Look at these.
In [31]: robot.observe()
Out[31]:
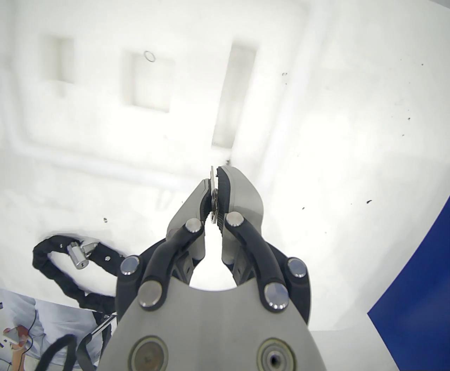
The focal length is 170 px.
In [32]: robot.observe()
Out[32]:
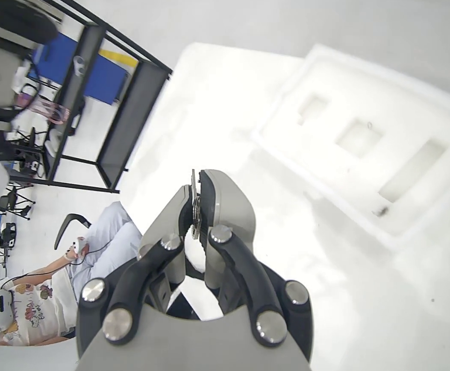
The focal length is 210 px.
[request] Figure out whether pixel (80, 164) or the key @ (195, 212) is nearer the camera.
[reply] key @ (195, 212)
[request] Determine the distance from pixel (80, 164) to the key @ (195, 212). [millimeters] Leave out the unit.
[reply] 3079
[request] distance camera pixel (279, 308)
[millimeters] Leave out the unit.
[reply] 63
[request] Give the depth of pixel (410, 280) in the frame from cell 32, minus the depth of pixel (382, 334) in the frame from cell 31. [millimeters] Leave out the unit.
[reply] -46
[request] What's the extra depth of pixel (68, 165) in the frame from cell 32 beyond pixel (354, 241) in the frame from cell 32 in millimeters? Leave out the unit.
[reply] 2429
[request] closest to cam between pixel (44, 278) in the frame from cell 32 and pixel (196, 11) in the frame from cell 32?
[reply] pixel (44, 278) in the frame from cell 32
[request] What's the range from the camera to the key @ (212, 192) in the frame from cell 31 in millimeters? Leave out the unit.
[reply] 122
